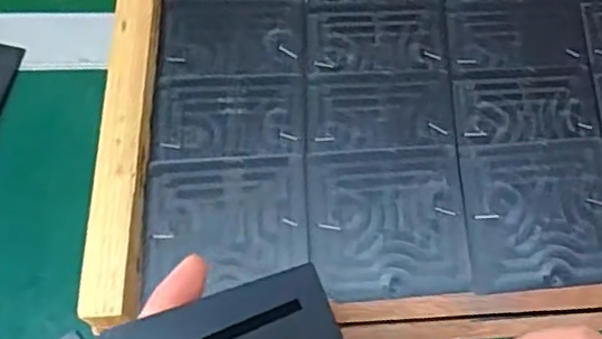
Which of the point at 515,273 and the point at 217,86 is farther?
the point at 217,86

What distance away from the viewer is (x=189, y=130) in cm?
35.6

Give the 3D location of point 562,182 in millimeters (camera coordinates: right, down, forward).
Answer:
(138, 7, 318)

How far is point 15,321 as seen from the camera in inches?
13.96

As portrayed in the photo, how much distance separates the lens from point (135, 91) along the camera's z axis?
35.4cm

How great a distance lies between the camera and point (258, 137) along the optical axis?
0.350 metres

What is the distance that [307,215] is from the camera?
33.0 centimetres

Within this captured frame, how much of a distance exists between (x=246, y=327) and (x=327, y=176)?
11.1cm

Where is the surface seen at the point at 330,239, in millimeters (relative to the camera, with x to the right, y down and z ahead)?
(16, 36, 324)

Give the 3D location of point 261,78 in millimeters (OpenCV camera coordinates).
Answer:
(-19, -49, 364)

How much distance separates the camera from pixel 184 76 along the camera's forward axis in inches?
14.60

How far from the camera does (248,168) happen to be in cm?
34.3

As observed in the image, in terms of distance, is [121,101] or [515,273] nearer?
[515,273]

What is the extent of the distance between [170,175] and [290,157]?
2.43 inches

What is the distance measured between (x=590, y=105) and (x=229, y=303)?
221mm

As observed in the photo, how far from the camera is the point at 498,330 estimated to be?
0.320 m

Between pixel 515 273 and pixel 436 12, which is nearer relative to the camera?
pixel 515 273

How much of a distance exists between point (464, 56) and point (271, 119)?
0.373 feet

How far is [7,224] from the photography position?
1.236 ft

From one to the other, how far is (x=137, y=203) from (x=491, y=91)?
0.637 ft

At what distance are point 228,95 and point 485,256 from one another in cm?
16.3
